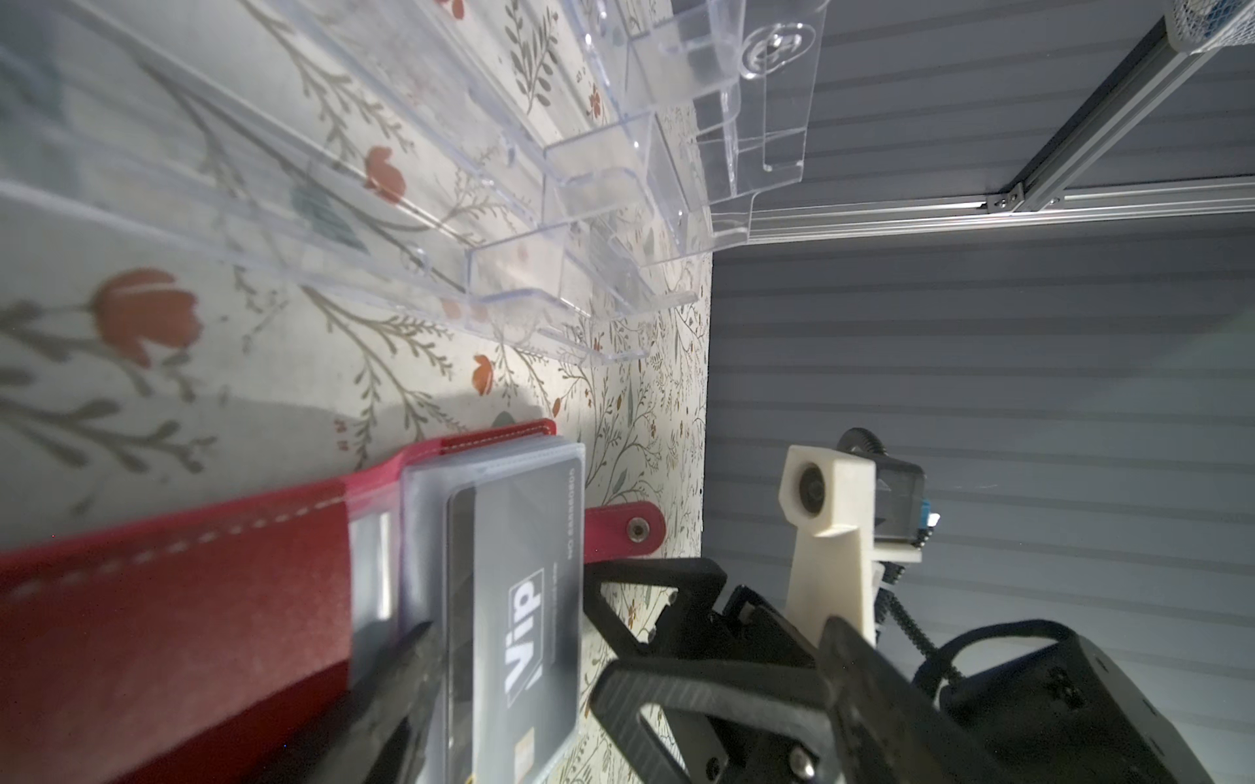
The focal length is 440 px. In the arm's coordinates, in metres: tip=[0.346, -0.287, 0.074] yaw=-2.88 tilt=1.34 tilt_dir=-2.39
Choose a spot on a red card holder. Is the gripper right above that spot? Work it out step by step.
Red card holder: pixel (133, 668)
Spot straight below the gripper: (486, 620)
Gap right in the picture ≈ -0.057 m
Gap up in the picture ≈ 0.020 m (measured in the arm's xy plane; from this camera angle, the point appears below the landing spot)
Picture right, in the arm's axes = (cos(yaw), sin(yaw)) = (cos(-2.88), sin(-2.88)) = (-0.966, -0.259)
Picture up, in the arm's axes = (-sin(yaw), cos(yaw)) = (0.259, -0.966)
Move = gap right × picture right + gap up × picture up = -0.057 × (-0.966, -0.259) + 0.020 × (0.259, -0.966) = (0.060, -0.005) m
New position = tip + move = (0.346, -0.287) + (0.060, -0.005) = (0.406, -0.292) m
Length of the move = √(0.060² + (-0.005)²) = 0.060 m
Lined up (within 0.02 m)? 0.060 ≥ 0.02, so no
